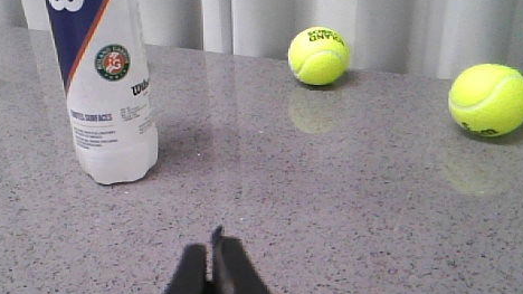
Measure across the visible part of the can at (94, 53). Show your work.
Actual size ≈ 6.6 cm
Endpoints: (58, 59), (143, 47)
Size in pixels = √((143 − 58)² + (59 − 47)²) = 86 px
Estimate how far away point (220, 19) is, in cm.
74.6
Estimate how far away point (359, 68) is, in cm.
69.5
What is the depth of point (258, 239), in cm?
40.9
